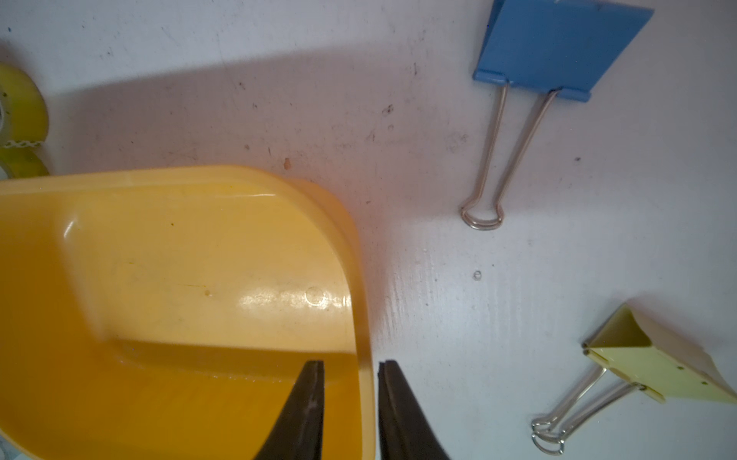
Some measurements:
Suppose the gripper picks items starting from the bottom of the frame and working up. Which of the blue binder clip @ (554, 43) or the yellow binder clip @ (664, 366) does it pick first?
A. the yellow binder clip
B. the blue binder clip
A

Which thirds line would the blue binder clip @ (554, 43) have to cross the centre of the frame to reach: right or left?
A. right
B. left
B

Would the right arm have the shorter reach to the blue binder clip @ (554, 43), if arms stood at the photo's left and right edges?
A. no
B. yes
B

